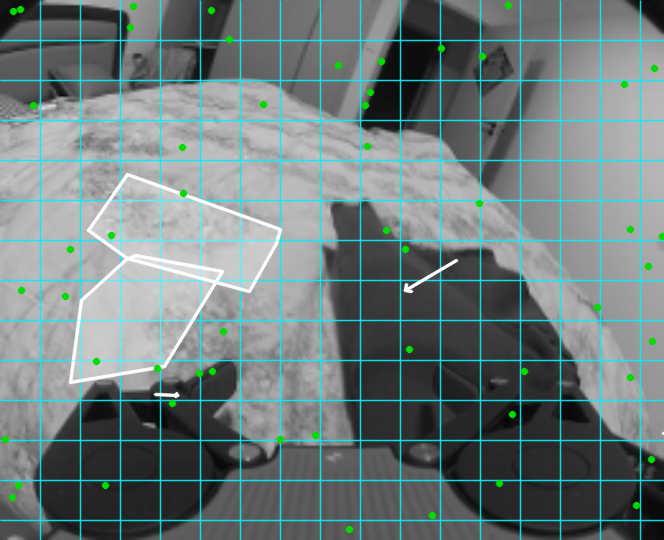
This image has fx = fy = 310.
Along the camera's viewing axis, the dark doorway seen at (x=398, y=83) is 341.5 cm out.
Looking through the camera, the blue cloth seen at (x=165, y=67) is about 170.8 cm away.
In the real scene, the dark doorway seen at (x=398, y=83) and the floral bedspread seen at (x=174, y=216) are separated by 422.0 cm, point to point.
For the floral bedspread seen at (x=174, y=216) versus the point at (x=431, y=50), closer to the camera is the floral bedspread seen at (x=174, y=216).
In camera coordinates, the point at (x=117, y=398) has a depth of 7.2 cm.
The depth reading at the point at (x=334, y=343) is 23.3 cm.
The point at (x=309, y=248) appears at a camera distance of 33.3 cm.
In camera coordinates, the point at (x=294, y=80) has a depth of 230.8 cm.
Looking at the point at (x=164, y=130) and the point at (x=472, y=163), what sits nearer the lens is the point at (x=164, y=130).
